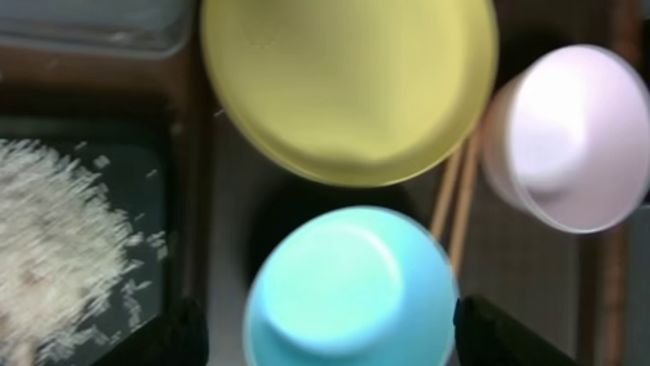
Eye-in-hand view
In three-dimensional space, how far apart are point (250, 283) and point (591, 116)? 265mm
Quick one: depth of point (311, 89)? 266mm
Which one's further back, point (66, 233) or point (591, 116)? point (591, 116)
From where this photo was taken, how far away is point (111, 274)? 238mm
how far point (111, 274) from point (311, 89) 156mm
